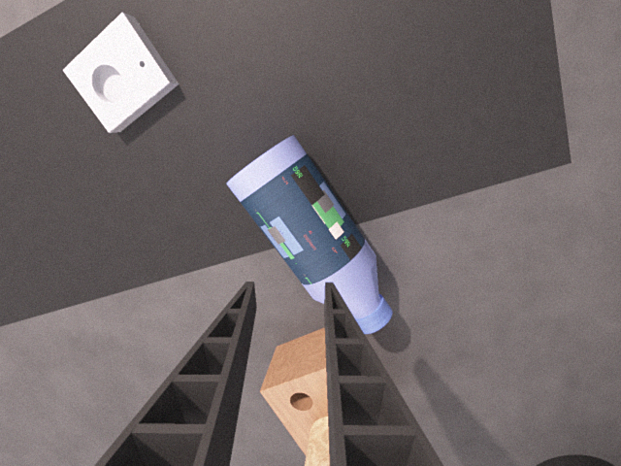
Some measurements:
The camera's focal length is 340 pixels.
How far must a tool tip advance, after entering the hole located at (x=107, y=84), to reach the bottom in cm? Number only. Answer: 0.8
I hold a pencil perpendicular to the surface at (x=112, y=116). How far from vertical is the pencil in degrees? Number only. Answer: 0
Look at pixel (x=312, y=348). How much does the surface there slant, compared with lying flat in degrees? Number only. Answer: 90
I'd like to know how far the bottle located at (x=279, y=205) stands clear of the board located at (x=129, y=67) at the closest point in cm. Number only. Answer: 8.1
